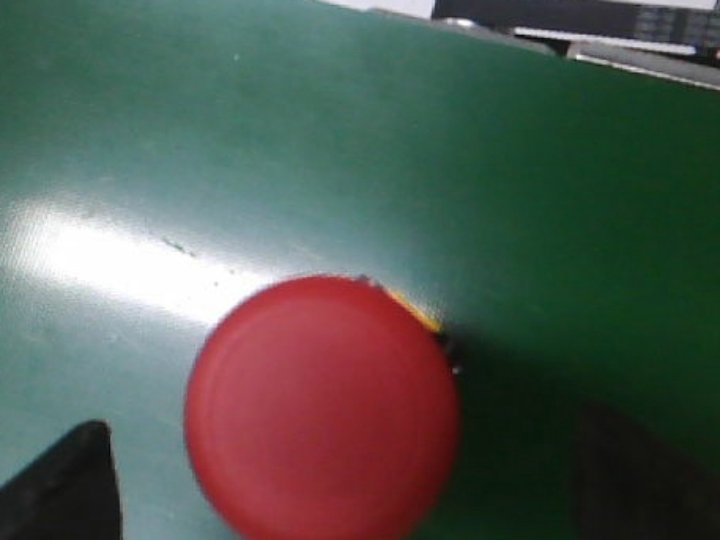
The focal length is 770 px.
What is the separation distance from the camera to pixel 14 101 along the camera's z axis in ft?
0.645

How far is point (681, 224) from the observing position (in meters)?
0.180

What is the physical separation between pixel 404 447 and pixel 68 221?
118 mm

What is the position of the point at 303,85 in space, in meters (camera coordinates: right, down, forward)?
(-0.014, -0.046, 0.191)

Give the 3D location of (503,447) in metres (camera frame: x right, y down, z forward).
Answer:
(0.032, 0.040, 0.177)

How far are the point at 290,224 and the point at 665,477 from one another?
0.378 ft

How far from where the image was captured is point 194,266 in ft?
0.616

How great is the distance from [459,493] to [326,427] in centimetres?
7.5

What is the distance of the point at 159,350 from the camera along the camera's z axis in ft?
0.609

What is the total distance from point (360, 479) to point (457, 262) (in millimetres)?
82

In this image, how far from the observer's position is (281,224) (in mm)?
187

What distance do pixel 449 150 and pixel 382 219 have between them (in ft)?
0.076

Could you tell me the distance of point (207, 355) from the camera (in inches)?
4.70

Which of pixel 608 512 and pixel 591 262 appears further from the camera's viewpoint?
pixel 591 262

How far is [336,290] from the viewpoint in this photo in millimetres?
119

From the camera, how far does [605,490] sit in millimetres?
103

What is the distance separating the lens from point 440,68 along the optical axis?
0.620 feet

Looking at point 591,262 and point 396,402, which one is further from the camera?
point 591,262

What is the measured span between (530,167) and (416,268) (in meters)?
0.036

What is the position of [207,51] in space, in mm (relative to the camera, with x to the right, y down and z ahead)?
(-39, -55, 194)

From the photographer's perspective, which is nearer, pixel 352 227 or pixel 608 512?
pixel 608 512
